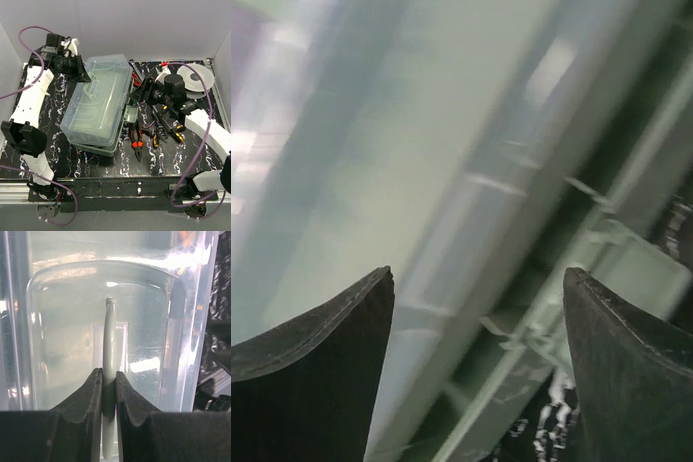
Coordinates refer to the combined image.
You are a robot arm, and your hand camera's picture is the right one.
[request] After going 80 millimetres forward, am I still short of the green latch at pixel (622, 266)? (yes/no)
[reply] No
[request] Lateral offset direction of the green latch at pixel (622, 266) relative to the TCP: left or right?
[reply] That's right.
